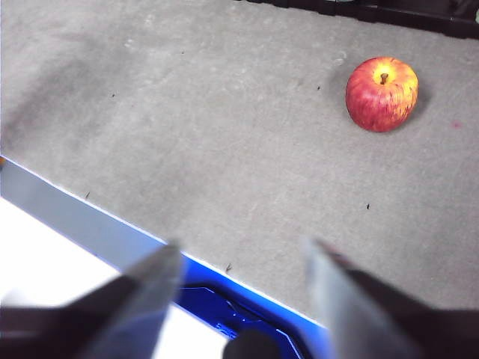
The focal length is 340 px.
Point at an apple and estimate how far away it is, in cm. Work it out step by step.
Position in the image: (383, 85)
Endpoints: (381, 57), (381, 131)
Size in pixels = 131 - 57 = 74 px
True size: about 7.5 cm
Depth = focal length * true size / size in pixels = 340 * 7.5 / 74 = 34.5 cm
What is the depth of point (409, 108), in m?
0.34
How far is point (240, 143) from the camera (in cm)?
41.9
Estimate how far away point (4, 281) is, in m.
0.43
